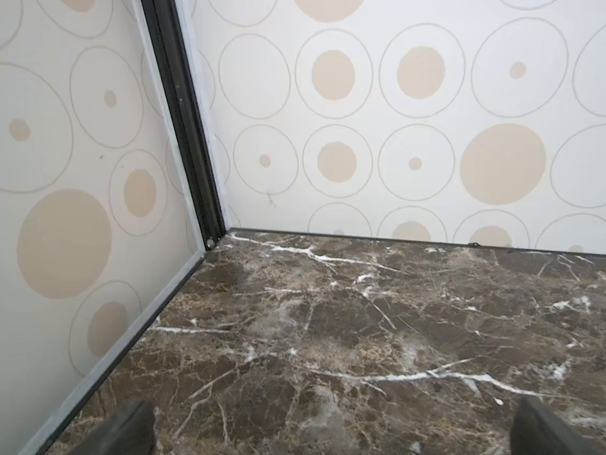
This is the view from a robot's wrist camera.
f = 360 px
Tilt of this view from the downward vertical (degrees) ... 60°
